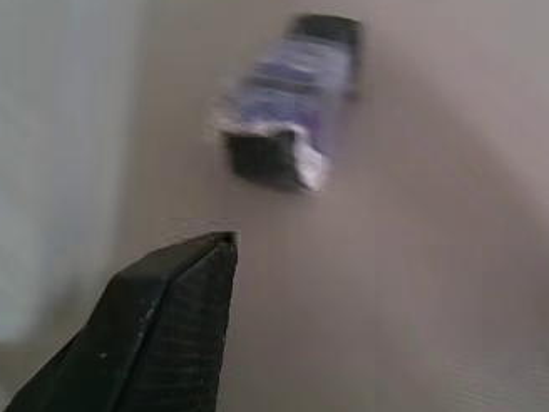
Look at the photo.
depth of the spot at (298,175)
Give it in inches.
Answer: I'd say 4.5 inches.
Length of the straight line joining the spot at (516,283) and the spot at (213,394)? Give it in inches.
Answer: Approximately 2.1 inches.
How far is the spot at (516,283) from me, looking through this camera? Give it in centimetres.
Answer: It's about 10.3 centimetres away.
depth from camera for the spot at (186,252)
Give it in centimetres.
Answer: Roughly 8.7 centimetres.
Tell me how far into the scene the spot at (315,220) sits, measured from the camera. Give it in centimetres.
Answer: The spot at (315,220) sits about 11.9 centimetres away.
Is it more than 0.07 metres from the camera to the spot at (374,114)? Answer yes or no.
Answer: Yes
